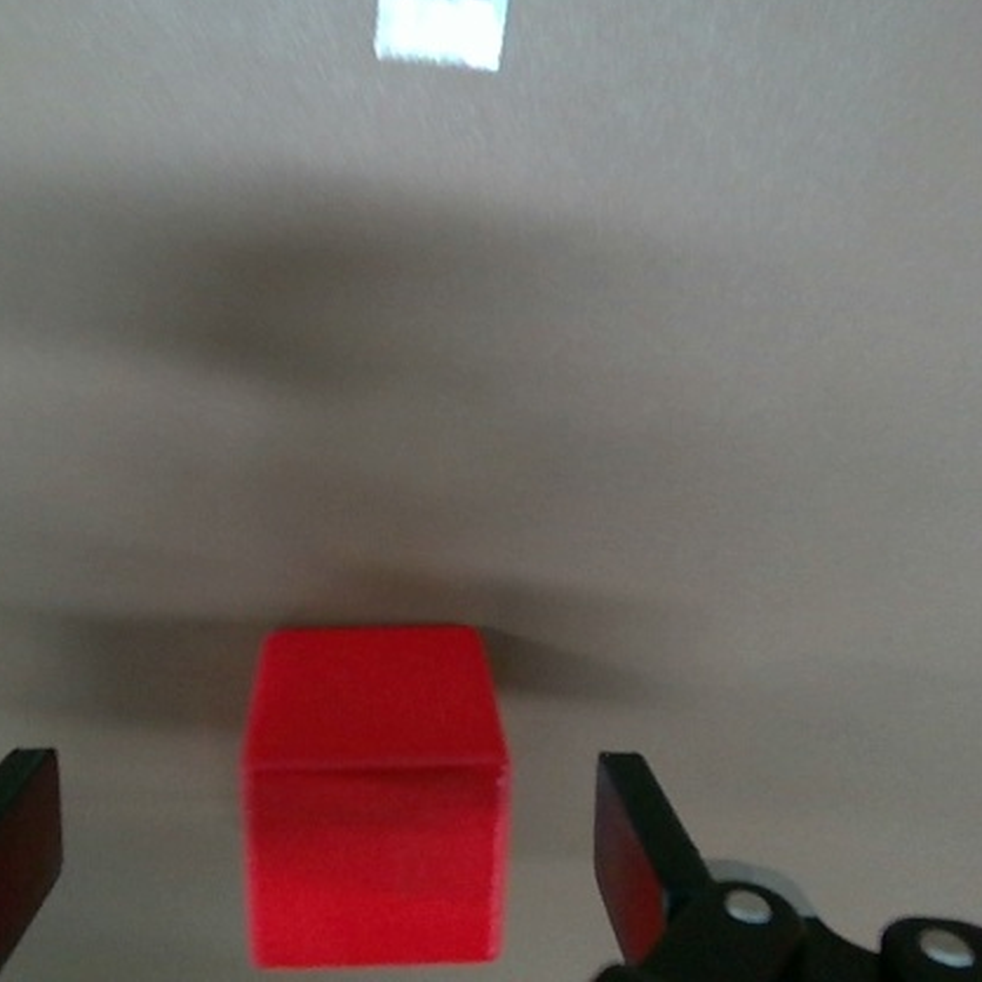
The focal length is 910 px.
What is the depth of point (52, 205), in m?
0.174
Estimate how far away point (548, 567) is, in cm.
20.2
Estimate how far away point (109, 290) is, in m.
0.180
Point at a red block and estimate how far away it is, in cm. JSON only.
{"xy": [377, 769], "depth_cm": 16.3}
